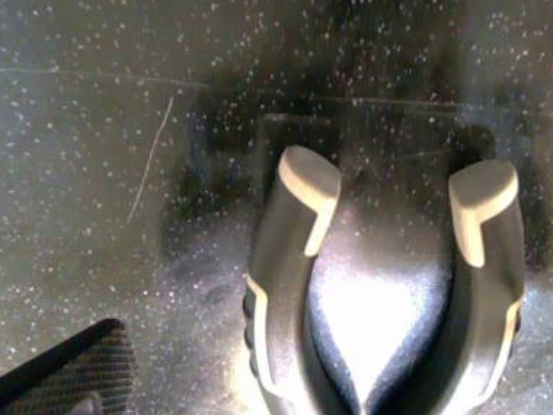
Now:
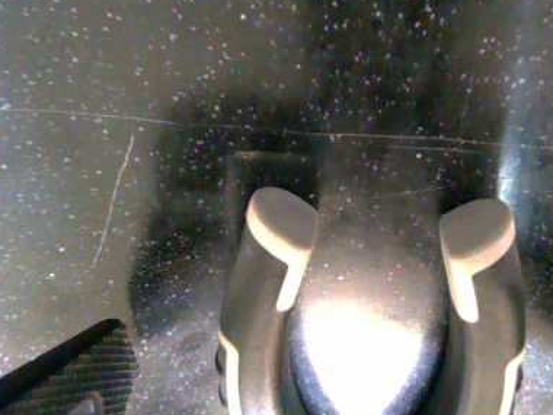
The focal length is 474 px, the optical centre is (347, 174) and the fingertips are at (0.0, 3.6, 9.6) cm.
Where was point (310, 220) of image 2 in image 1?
[335, 175]
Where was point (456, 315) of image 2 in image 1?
[463, 262]
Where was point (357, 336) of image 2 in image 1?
[370, 289]
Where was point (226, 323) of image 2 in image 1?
[256, 270]
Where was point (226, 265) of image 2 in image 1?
[252, 221]
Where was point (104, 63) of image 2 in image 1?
[149, 29]
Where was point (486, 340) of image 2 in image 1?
[490, 284]
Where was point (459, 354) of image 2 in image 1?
[464, 301]
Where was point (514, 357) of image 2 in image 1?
[514, 301]
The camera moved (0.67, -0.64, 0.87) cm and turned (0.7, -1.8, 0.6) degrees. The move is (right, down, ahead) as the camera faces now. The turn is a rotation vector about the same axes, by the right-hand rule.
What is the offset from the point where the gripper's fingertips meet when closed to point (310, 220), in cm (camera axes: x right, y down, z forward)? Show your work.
In image 1: (335, 175)
Lens distortion: small
Corrected for the turn = (335, 175) rotated by (-0.7, 1.8, -0.6) degrees = (350, 181)
Shift in x = 350 - 310 = 40 px
Pixels from centre = 350 - 347 = 3 px
Depth = (focal length * move right - pixels from centre * move ahead) / shift = (474 * 0.67 - 3 * 0.87) / 40 = (317.58 - 2.61) / 40 = 314.97 / 40 = 7.9 cm
Right of the camera = (x - centre x) * depth / focal length = (310 - 347) * 7.9 / 474 = -0.6 cm
Down from the camera = (y - centre y) * depth / focal length = (220 - 174) * 7.9 / 474 = 0.8 cm
Offset = (right, down, depth) - fingertips = (-0.6, 0.8, 7.9) - (0.0, 3.6, 9.6) = (-0.6, -2.8, -1.7) cm
Between the fingers? no
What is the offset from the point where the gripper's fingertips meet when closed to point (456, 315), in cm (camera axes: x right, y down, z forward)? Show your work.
In image 1: (463, 262)
Lens distortion: small
Corrected for the turn = (463, 262) rotated by (-0.7, 1.8, -0.6) degrees = (480, 267)
Shift in y = 267 - 315 = -48 px
Pixels from centre = 267 - 174 = 93 px
Depth = (focal length * move down - pixels from centre * move ahead) / shift = (474 * (-0.64) - 93 * 0.87) / (-48) = (-303.36 - 80.91) / (-48) = -384.27 / (-48) = 8.0 cm
Right of the camera = (x - centre x) * depth / focal length = (456 - 347) * 8.0 / 474 = 1.8 cm
Down from the camera = (y - centre y) * depth / focal length = (315 - 174) * 8.0 / 474 = 2.4 cm
Offset = (right, down, depth) - fingertips = (1.8, 2.4, 8.0) - (0.0, 3.6, 9.6) = (1.8, -1.2, -1.6) cm
Between the fingers? maybe
